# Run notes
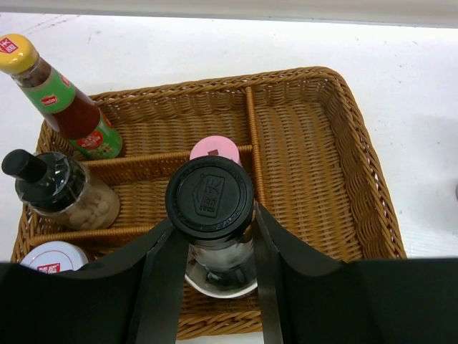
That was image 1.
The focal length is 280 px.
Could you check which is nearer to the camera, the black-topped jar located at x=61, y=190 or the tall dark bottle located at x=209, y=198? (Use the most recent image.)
the tall dark bottle
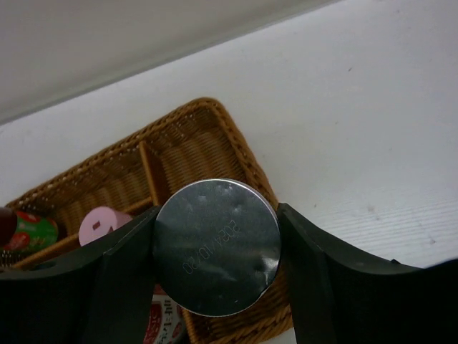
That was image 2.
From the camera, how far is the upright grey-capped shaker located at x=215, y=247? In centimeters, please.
11.5 centimetres
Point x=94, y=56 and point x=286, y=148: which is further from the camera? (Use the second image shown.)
point x=94, y=56
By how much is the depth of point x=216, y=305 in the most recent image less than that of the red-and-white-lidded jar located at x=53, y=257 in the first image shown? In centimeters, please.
13.3 centimetres
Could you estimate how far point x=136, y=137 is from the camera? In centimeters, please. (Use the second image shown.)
38.6 centimetres
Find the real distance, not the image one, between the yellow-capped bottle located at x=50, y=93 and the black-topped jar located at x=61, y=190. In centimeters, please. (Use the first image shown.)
9.0 centimetres
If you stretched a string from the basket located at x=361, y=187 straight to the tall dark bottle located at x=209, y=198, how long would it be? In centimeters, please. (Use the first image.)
25.8 centimetres
